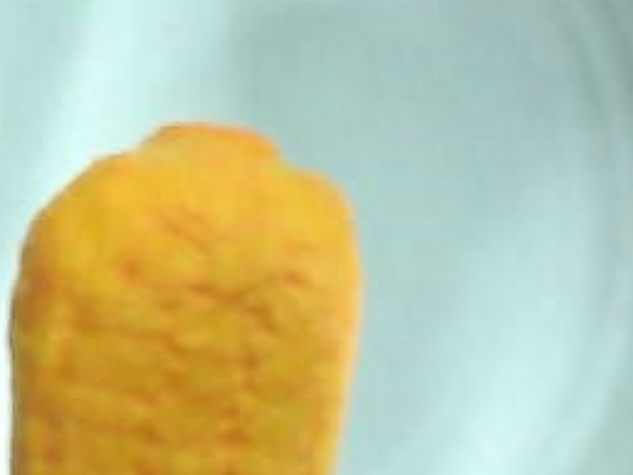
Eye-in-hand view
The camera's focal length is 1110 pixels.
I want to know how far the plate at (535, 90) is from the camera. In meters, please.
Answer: 0.201 m
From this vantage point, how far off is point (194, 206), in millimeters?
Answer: 100 mm
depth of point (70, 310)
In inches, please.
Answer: 3.8 in
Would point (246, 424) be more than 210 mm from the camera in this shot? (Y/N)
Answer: N
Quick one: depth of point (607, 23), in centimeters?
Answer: 19.8 cm
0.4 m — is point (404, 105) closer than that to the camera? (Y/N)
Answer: Y
